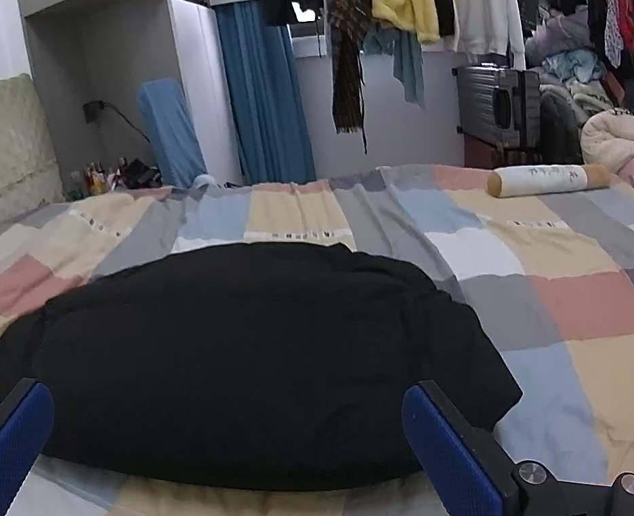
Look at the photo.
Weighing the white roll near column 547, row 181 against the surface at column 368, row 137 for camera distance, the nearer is the white roll near column 547, row 181.
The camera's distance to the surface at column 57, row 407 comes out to 32.4 cm.
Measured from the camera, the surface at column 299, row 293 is 42.8 cm away.
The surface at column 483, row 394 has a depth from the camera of 32.3 cm.
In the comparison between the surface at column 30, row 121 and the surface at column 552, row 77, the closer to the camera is the surface at column 30, row 121.
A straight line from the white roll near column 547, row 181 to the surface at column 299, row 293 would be 84.8 cm long.
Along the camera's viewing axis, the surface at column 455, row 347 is 37.0 cm out.
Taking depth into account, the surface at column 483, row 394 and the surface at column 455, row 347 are 5.9 cm apart.
